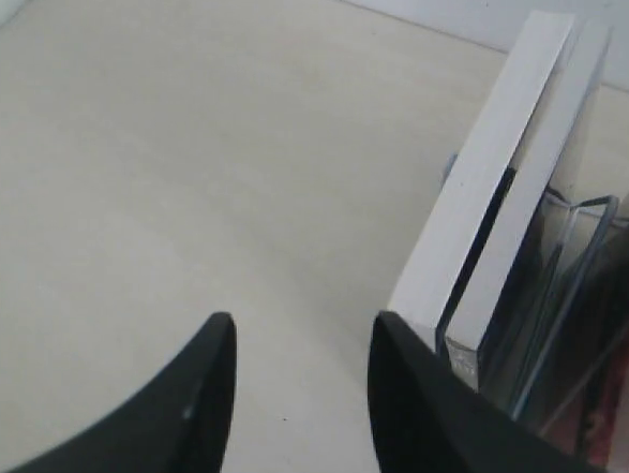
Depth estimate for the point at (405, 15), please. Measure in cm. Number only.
50.5
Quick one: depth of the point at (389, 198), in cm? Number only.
43.3
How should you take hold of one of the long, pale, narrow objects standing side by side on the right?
Grip it gently across its narrow width.
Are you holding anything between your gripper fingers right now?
No, nothing is between them.
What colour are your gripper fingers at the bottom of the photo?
Your gripper fingers are black.
